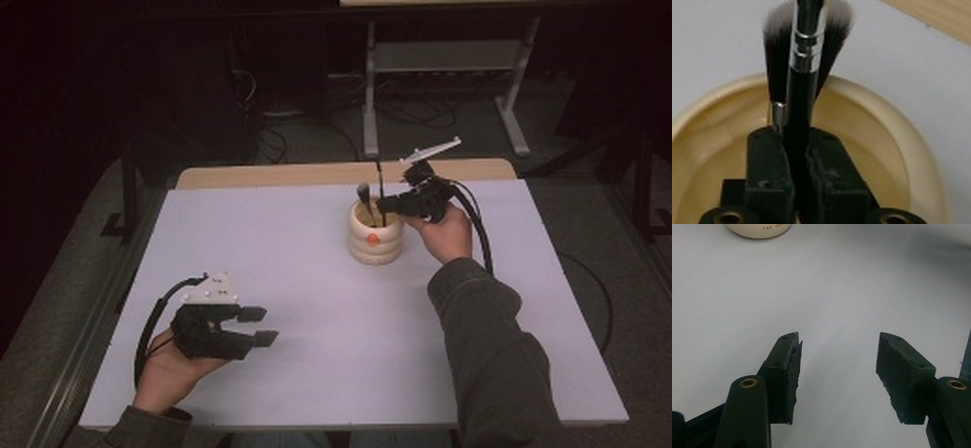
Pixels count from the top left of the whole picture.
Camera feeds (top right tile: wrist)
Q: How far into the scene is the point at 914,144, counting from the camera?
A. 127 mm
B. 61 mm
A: A
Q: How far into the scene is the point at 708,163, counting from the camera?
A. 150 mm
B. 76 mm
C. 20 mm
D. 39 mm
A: A
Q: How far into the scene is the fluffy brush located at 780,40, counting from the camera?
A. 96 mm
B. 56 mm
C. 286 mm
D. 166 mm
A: A
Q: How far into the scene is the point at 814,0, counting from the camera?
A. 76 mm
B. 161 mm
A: A
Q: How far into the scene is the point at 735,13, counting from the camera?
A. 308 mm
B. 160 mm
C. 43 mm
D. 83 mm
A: A
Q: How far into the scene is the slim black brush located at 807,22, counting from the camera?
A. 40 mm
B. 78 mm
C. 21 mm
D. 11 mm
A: B
